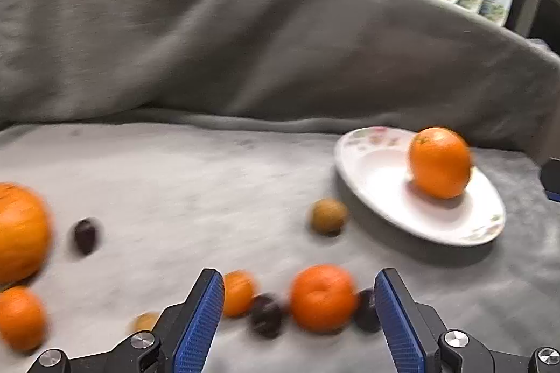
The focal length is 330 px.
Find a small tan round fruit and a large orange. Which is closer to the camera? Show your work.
Small tan round fruit: at (328, 212), depth ≈ 25.2 cm
Large orange: at (439, 154), depth ≈ 28.3 cm
Comparison: 25.2 < 28.3
Closer to the camera: small tan round fruit
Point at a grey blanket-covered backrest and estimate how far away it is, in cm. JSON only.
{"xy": [193, 18], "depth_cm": 27.4}
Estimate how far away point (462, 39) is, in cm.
35.8
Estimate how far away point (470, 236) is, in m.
0.259
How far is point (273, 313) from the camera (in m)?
0.178
